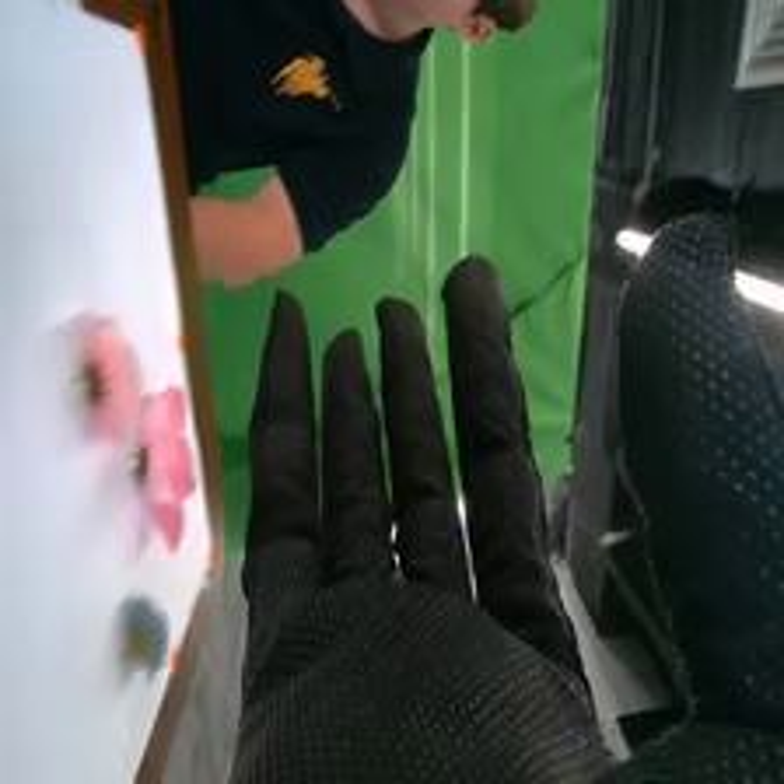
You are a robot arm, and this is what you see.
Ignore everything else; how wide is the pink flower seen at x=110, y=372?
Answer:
33 mm.
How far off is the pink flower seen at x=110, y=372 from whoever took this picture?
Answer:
243 mm.
